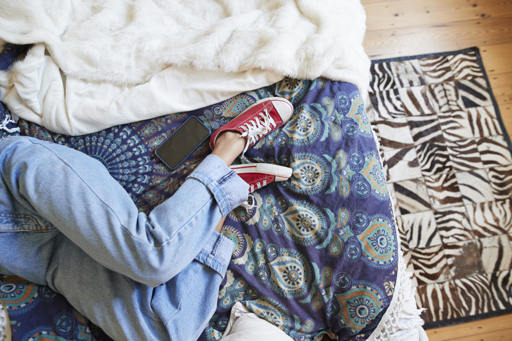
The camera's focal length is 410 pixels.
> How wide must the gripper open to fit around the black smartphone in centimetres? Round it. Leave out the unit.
8
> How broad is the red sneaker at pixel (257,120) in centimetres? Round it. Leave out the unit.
9
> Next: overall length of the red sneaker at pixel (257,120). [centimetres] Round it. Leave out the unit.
25
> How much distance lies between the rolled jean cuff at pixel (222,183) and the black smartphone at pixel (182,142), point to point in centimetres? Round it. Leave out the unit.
20
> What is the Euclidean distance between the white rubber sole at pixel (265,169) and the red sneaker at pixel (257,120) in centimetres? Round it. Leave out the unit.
14
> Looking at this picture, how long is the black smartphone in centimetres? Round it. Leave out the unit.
15
